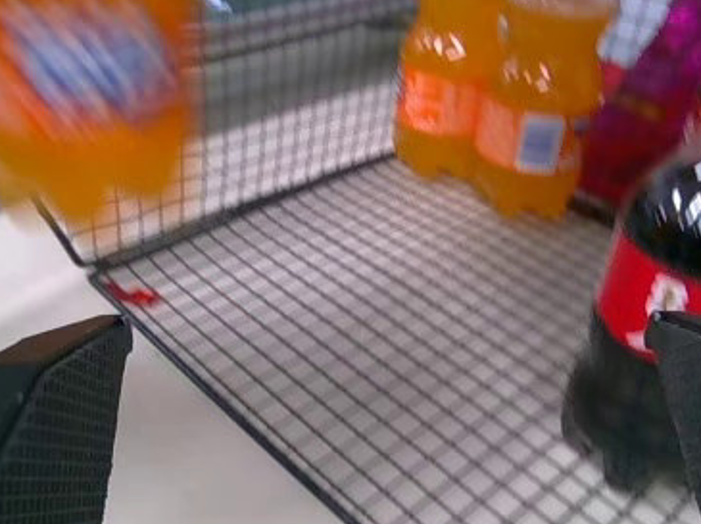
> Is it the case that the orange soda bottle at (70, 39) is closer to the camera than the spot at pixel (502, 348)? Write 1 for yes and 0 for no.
1
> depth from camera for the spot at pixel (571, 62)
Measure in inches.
15.5 in
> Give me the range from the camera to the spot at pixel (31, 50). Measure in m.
0.173 m
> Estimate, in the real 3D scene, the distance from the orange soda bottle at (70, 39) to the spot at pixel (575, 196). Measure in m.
0.338 m
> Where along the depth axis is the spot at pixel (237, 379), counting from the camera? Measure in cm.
31.1 cm
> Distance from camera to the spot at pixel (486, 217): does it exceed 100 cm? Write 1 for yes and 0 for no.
0
